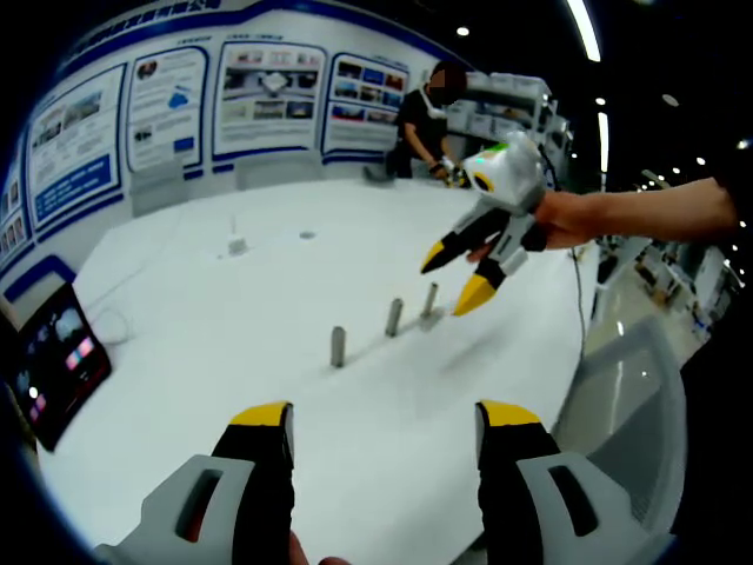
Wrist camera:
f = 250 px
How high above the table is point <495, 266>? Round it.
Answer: 14 cm
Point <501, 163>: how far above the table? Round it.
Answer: 24 cm
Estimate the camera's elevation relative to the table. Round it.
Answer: 24 cm
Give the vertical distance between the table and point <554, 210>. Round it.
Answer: 21 cm
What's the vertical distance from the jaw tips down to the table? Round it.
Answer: 13 cm
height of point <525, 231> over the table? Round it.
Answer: 18 cm
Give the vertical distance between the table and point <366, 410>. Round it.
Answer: 0 cm
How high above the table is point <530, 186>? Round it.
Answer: 23 cm
